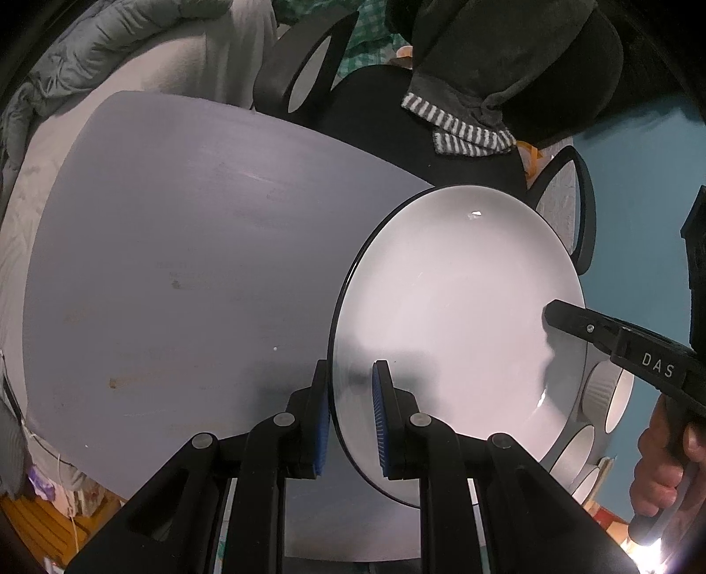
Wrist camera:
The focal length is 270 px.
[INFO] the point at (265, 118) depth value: 16 centimetres.
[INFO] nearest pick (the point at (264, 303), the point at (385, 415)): The point at (385, 415).
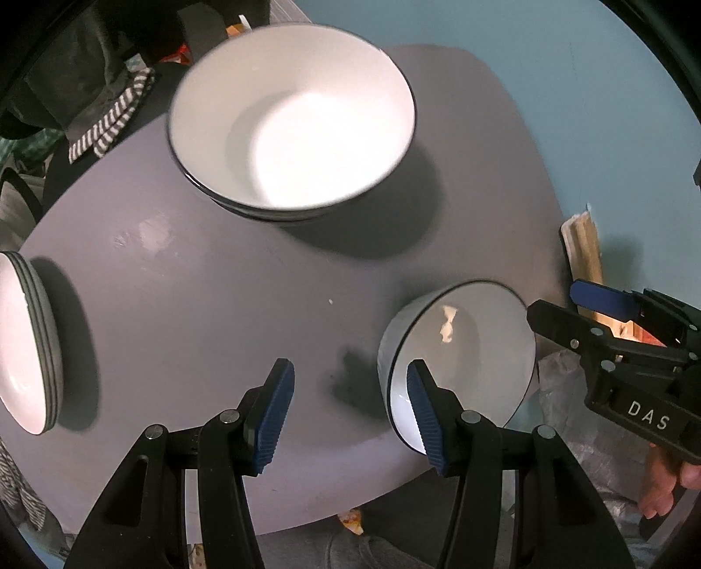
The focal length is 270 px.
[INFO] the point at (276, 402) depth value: 8 centimetres.
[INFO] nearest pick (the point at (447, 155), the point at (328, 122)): The point at (328, 122).
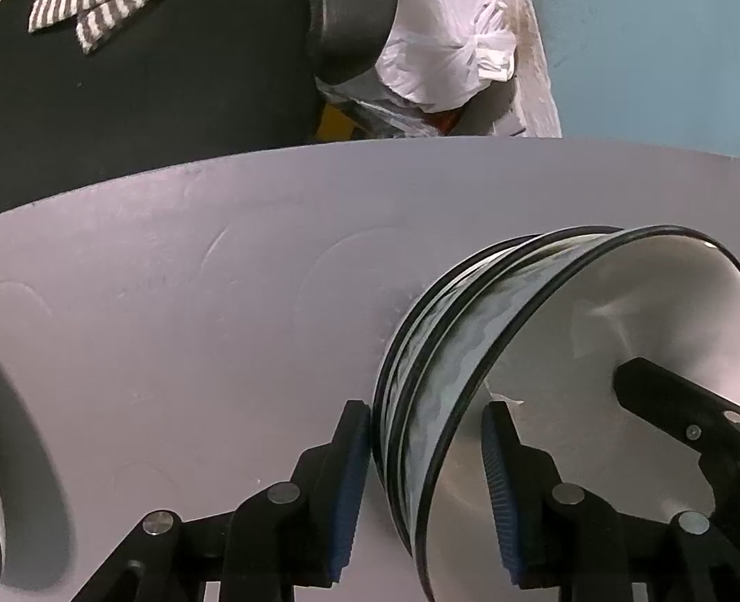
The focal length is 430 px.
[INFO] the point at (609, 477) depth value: 12 centimetres.
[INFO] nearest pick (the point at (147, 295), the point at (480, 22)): The point at (147, 295).
